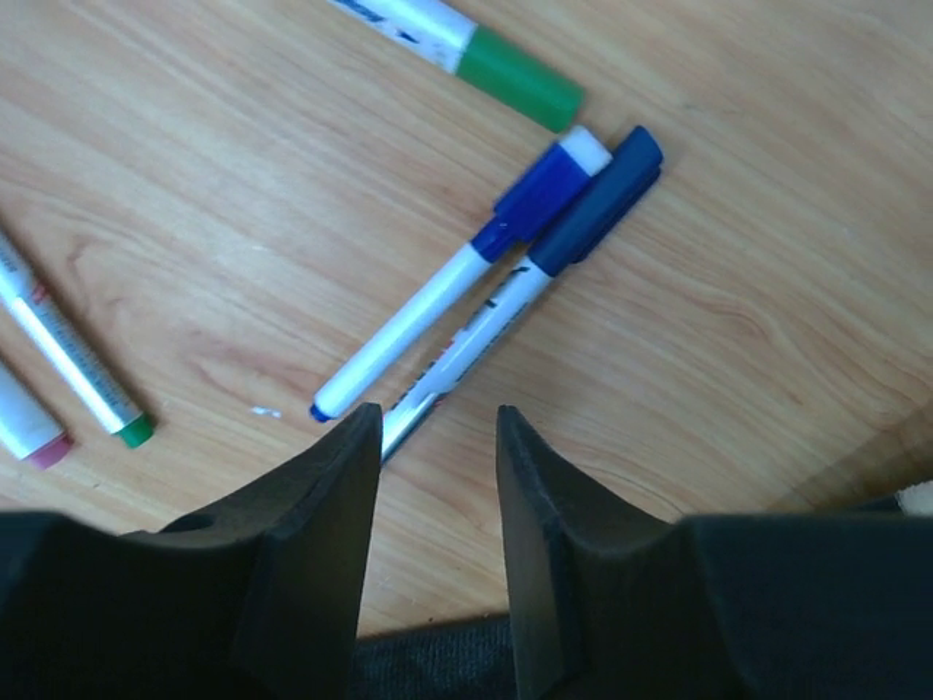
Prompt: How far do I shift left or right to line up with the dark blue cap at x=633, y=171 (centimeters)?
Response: It's 5 centimeters right.

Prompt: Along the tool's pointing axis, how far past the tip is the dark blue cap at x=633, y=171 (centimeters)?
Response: The dark blue cap at x=633, y=171 is 4 centimeters ahead.

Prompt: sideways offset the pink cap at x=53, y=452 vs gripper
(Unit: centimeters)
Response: Something like 13 centimeters left.

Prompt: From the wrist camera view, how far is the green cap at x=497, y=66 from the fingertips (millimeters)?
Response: approx 88 millimeters

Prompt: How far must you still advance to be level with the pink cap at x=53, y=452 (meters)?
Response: 0.01 meters in the pointing direction.

